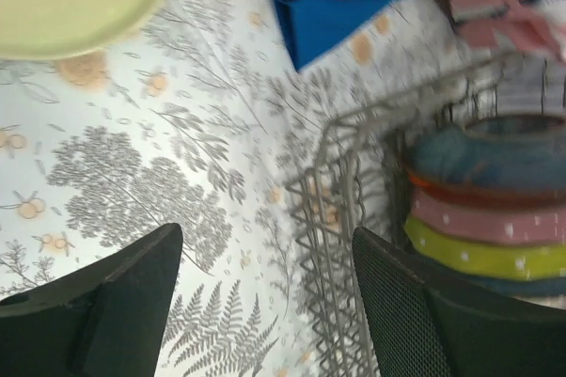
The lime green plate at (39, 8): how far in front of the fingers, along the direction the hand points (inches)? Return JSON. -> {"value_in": 5.1}
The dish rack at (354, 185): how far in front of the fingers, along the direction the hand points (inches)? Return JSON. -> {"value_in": 7.1}
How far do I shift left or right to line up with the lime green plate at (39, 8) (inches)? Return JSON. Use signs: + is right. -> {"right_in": -5.1}
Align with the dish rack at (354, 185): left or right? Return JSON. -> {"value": "right"}
